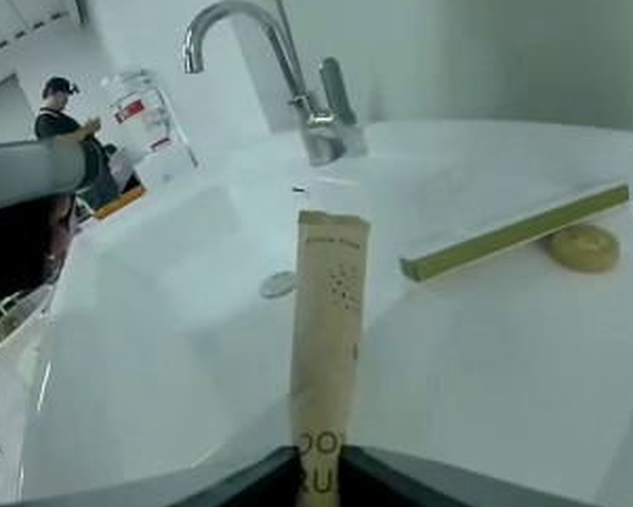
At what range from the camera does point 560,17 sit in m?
0.28

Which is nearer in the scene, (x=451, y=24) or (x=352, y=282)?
(x=352, y=282)

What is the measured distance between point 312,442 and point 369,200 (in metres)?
0.33

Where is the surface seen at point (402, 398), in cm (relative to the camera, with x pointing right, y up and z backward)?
(4.5, -7.5, -15.2)

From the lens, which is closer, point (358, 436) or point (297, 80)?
point (358, 436)

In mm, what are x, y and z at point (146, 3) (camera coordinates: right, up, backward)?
(-650, 967, -982)

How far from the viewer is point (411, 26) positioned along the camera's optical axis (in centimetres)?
44.9

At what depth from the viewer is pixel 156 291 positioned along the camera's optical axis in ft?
1.97

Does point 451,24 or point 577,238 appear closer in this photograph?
point 577,238

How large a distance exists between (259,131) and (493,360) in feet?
2.46

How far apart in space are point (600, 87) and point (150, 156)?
5.652 ft

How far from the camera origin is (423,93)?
0.50 metres

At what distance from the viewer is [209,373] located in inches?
15.65

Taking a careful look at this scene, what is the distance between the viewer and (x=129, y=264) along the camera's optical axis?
0.61 metres

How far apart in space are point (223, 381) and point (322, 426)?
323mm

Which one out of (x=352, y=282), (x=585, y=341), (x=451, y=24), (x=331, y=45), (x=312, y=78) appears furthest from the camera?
(x=312, y=78)

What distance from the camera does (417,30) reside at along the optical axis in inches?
17.55

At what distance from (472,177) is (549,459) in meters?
0.29

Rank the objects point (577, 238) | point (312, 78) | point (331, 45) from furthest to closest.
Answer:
point (312, 78) > point (331, 45) > point (577, 238)

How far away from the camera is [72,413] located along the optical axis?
204mm

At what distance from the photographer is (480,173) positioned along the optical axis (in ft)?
1.05

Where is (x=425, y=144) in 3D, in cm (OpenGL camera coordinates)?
(13.6, 13.9, -38.1)

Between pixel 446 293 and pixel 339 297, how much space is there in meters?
0.12
